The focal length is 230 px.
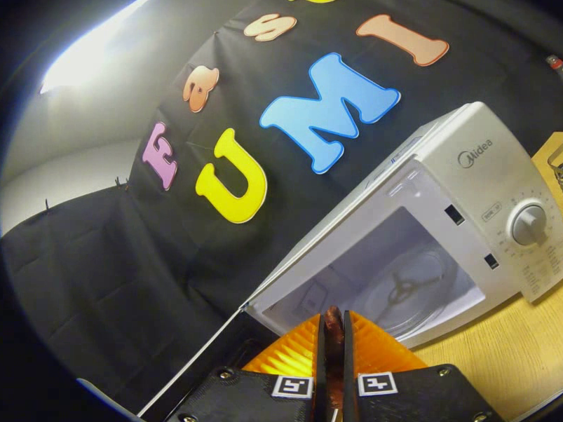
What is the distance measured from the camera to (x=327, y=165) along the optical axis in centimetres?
63.2

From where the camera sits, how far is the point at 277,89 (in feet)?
2.159

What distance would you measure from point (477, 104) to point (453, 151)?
0.175 ft

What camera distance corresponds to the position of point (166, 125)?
0.989 m

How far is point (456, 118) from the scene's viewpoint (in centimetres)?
12.5

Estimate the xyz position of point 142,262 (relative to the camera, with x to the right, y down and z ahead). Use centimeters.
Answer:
(-72.0, 27.2, 98.1)

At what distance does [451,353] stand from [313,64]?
33.66 inches

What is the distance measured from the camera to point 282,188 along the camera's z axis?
723mm

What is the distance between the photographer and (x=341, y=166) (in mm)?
614

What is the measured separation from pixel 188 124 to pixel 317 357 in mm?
1060

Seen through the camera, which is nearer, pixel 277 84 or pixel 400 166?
pixel 400 166

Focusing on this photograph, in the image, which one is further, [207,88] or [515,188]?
[207,88]

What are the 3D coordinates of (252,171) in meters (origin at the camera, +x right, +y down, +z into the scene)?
(-0.103, -0.152, 0.766)

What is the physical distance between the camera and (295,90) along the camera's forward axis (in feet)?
2.066

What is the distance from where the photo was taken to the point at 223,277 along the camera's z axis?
0.948m

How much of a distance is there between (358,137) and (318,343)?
59.6cm

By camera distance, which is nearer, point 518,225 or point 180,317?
point 518,225
